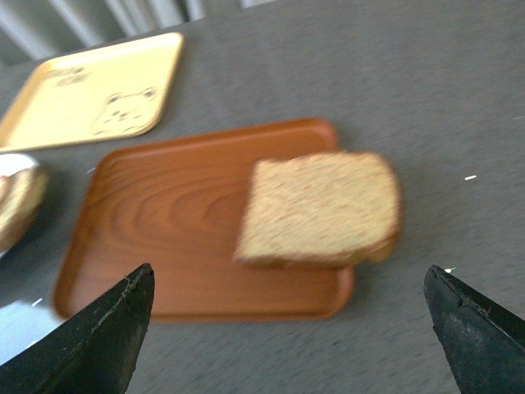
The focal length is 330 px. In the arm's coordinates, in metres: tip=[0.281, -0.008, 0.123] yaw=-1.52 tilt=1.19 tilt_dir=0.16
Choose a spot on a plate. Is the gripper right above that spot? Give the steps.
Plate: pixel (162, 207)
Going straight down, the gripper lands at: (334, 379)
Offset right in the picture ≈ -0.170 m
Offset up in the picture ≈ 0.176 m
Picture right, in the arm's axes = (cos(yaw), sin(yaw)) = (cos(-1.52), sin(-1.52)) = (0.051, -0.999)
Picture up, in the arm's axes = (-sin(yaw), cos(yaw)) = (0.999, 0.051)
Move = offset right · picture right + offset up · picture up = -0.170 · (0.051, -0.999) + 0.176 · (0.999, 0.051) = (0.167, 0.179) m
Goal = tip + move = (0.281, -0.008) + (0.167, 0.179) = (0.448, 0.171) m
Distance to move = √(0.167² + 0.179²) = 0.245 m
Lined up (within 0.02 m)? 0.245 ≥ 0.02, so no
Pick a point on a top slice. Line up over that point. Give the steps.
Top slice: pixel (323, 209)
Going straight down, the gripper lands at: (334, 379)
Offset right in the picture ≈ 0.008 m (as if seen from straight overhead; perspective puts the point's pixel left of the landing spot)
Offset up in the picture ≈ 0.127 m
Picture right, in the arm's axes = (cos(yaw), sin(yaw)) = (cos(-1.52), sin(-1.52)) = (0.051, -0.999)
Picture up, in the arm's axes = (-sin(yaw), cos(yaw)) = (0.999, 0.051)
Move = offset right · picture right + offset up · picture up = 0.008 · (0.051, -0.999) + 0.127 · (0.999, 0.051) = (0.127, -0.002) m
Goal = tip + move = (0.281, -0.008) + (0.127, -0.002) = (0.408, -0.010) m
Distance to move = √(0.127² + (-0.002)²) = 0.127 m
Lined up already (within 0.02 m)? 0.127 ≥ 0.02, so no
